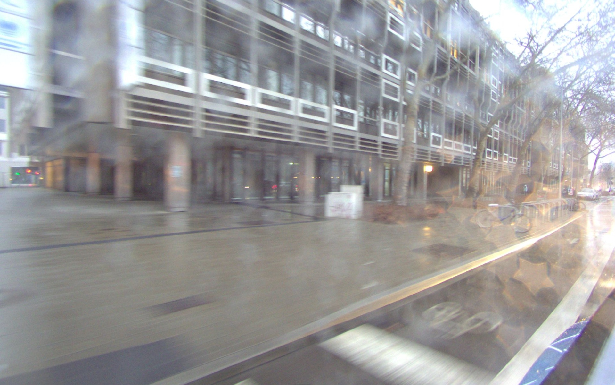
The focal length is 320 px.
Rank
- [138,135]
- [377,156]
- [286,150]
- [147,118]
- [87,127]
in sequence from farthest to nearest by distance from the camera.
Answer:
[377,156], [286,150], [138,135], [87,127], [147,118]

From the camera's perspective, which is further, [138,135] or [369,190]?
[369,190]

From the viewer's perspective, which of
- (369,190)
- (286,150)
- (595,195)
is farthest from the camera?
(595,195)

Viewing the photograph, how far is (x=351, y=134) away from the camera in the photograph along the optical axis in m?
18.2

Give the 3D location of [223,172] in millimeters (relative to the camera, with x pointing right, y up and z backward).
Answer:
(-4408, 885, -17579)

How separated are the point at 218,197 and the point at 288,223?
9161 mm

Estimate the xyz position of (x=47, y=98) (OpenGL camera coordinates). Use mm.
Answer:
(-8004, 2714, -9939)

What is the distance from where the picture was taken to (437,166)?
34.9m

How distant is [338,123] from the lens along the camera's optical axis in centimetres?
1741

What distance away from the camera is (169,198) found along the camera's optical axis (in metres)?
12.8

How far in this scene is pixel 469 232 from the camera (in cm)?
985

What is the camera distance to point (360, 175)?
2614cm

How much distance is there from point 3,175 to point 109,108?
5151cm

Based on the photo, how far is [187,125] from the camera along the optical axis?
11.4 meters

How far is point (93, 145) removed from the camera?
1895 centimetres

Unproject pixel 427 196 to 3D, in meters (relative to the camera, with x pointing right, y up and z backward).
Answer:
(11.18, -0.69, -28.72)

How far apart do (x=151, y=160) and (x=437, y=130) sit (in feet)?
81.5

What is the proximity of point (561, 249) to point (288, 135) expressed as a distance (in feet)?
38.2

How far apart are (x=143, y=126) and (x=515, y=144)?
4901 cm

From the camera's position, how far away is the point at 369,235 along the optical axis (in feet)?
28.1

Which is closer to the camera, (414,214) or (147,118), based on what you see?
(147,118)

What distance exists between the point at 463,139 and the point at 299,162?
20461 millimetres

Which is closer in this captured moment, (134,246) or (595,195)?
(134,246)
